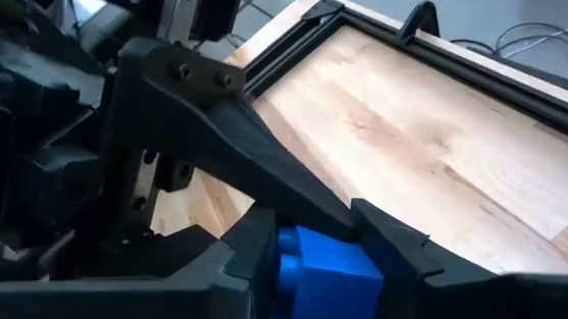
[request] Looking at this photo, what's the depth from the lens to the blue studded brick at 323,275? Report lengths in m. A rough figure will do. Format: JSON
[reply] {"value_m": 0.08}
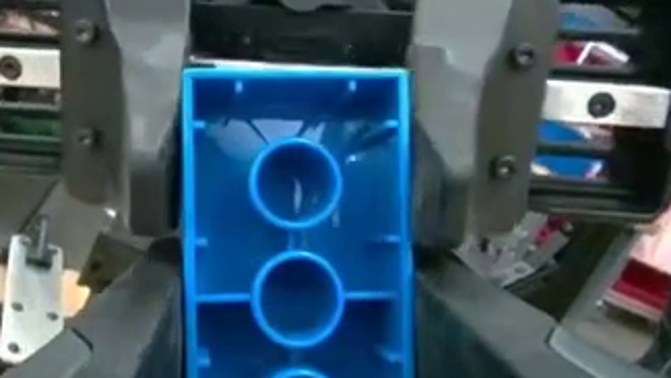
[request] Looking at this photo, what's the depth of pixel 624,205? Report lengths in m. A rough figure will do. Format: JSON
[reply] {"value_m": 0.18}
